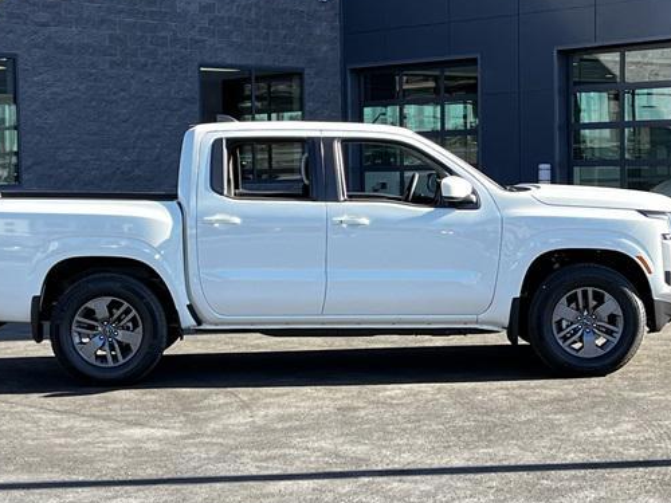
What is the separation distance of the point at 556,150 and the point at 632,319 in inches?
527

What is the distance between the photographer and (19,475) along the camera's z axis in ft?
22.3

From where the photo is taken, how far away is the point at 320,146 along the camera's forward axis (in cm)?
986

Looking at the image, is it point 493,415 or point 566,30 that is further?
point 566,30

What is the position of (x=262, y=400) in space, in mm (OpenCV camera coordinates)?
(-496, 1011, 8896)

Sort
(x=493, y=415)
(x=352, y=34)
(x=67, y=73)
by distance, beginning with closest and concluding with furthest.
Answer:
(x=493, y=415), (x=67, y=73), (x=352, y=34)

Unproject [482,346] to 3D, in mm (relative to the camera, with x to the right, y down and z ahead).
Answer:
(1283, 832, 11465)

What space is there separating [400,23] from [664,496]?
19405mm

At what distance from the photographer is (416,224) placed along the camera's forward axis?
9.56 metres

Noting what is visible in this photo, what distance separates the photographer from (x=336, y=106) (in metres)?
25.7

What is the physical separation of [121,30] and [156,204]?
43.6 feet

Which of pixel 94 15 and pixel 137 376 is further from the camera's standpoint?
pixel 94 15

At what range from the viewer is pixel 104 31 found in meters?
22.0

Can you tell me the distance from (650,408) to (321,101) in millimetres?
17607

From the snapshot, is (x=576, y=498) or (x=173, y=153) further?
(x=173, y=153)

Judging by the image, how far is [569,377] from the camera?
31.7 ft

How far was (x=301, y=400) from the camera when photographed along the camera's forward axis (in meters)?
8.87

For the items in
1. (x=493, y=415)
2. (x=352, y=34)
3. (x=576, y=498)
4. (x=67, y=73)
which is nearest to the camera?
(x=576, y=498)

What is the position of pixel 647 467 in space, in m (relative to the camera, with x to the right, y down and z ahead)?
(1.60, 1.11, 6.73)

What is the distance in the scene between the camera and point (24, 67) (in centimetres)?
2089

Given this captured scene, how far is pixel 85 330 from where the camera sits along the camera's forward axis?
9507mm

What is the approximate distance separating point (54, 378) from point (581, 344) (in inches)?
156

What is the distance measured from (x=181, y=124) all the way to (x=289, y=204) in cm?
1387
